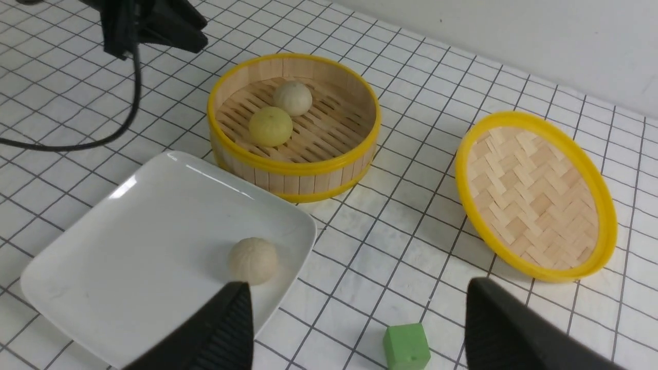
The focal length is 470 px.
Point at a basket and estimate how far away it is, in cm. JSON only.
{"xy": [307, 170], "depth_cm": 54.2}
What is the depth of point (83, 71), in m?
0.713
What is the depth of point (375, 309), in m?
0.500
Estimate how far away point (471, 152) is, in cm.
57.3
